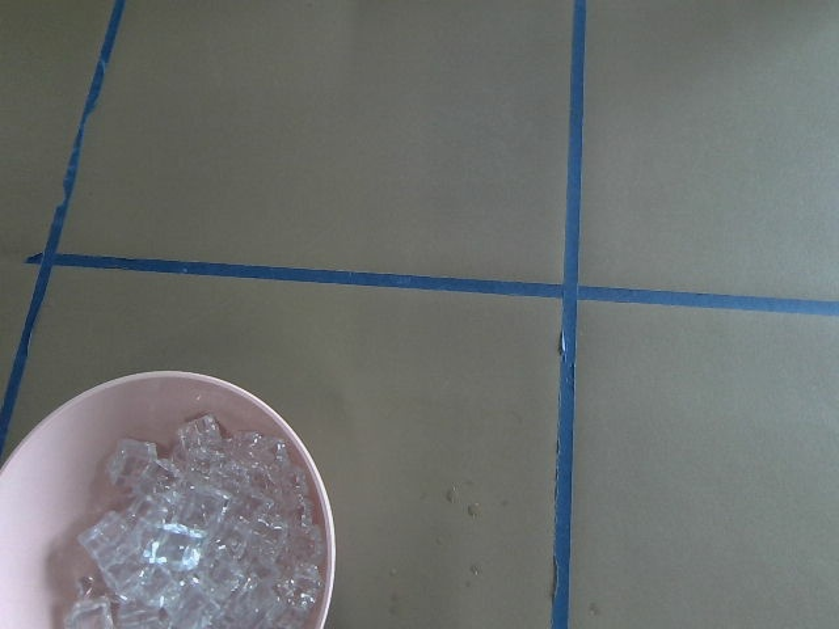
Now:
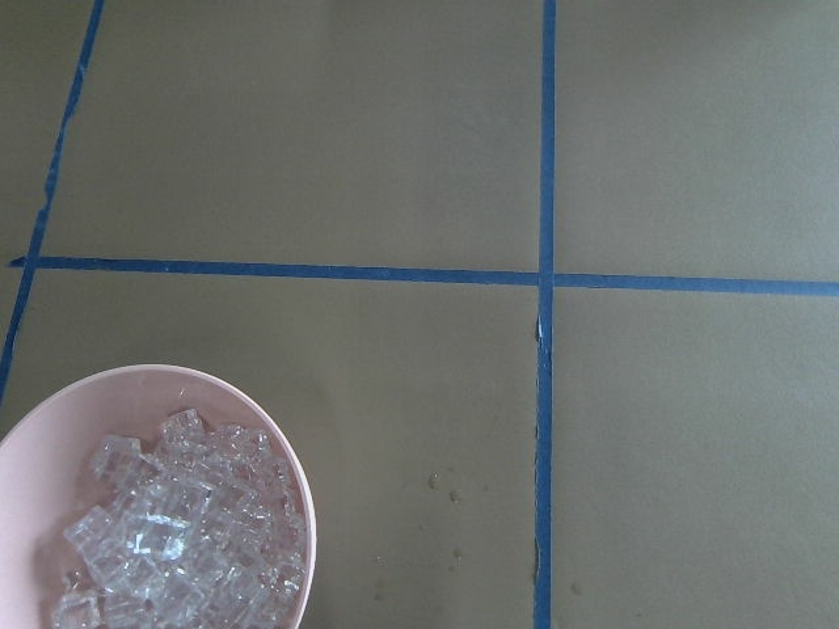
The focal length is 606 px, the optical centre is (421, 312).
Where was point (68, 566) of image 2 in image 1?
[82, 572]
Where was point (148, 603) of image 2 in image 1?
[163, 612]
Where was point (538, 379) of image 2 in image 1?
[560, 393]
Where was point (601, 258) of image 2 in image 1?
[626, 272]
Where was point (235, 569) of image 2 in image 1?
[251, 580]
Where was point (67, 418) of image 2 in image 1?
[85, 423]
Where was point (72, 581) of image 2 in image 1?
[85, 586]
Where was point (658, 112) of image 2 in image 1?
[688, 123]
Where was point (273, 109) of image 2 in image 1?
[296, 110]
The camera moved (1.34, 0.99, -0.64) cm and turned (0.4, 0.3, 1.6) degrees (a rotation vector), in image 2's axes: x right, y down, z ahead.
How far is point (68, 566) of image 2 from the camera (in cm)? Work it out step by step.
Match in image 1: (82, 572)
Lens distortion: small
Without the rotation = (82, 572) rotated by (-0.4, -0.3, -1.6) degrees = (84, 587)
Parallax in y = 587 − 566 = 21 px
Pixels from centre = 587 − 312 = 275 px
Depth = (focal length × move down − pixels from centre × move ahead) ÷ parallax = (606 × 0.99 − 275 × (-0.64)) ÷ 21 = (599.94 − (-176)) ÷ 21 = 775.94 ÷ 21 = 36.9 cm
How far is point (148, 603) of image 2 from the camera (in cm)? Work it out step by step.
Match in image 1: (163, 612)
Lens distortion: small
Without the rotation = (163, 612) rotated by (-0.4, -0.3, -1.6) degrees = (167, 625)
Parallax in y = 625 − 603 = 22 px
Pixels from centre = 625 − 312 = 313 px
Depth = (focal length × move down − pixels from centre × move ahead) ÷ parallax = (606 × 0.99 − 313 × (-0.64)) ÷ 22 = (599.94 − (-200.32)) ÷ 22 = 800.26 ÷ 22 = 36.4 cm
